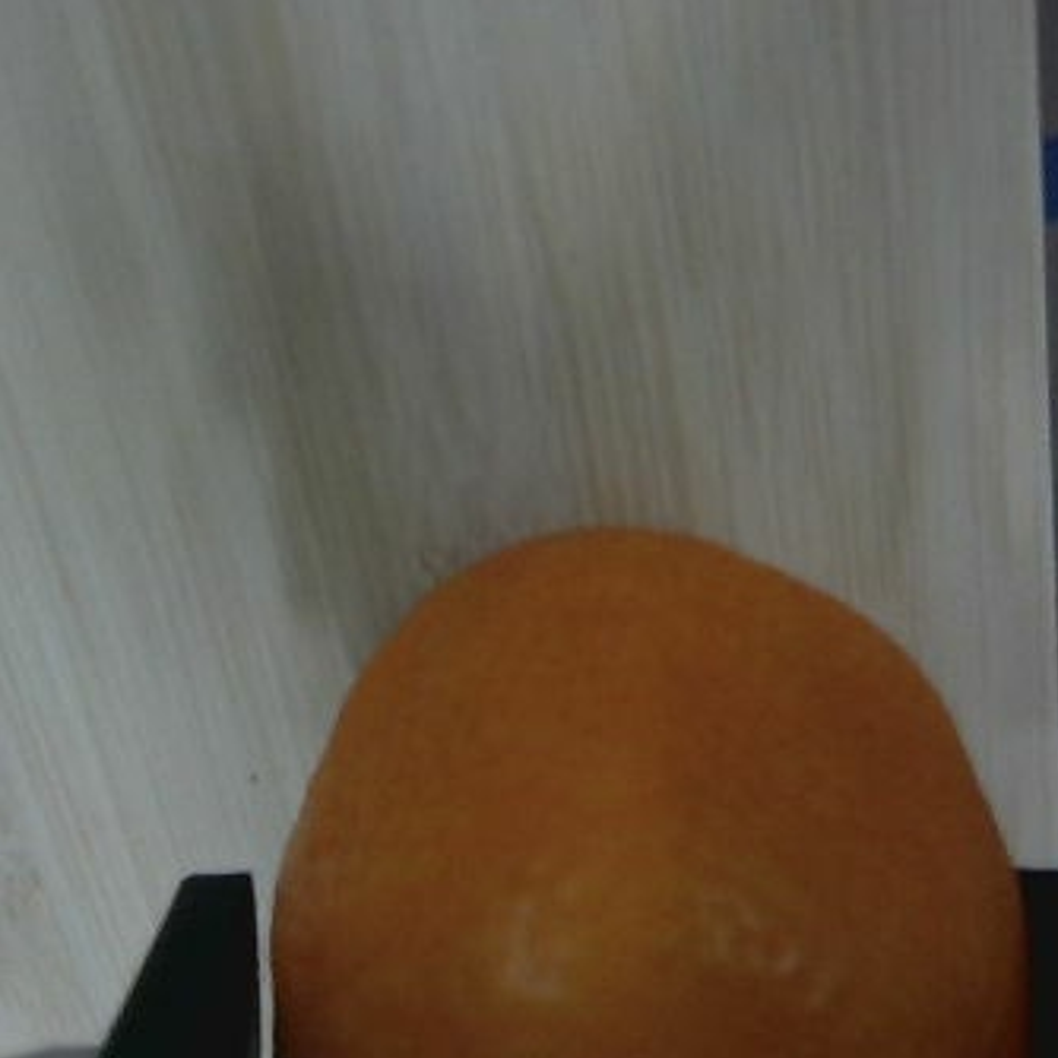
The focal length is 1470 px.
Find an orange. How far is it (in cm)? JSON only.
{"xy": [650, 875], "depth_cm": 11.6}
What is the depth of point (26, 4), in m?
0.148
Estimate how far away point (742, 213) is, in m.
0.155
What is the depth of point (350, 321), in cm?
16.1
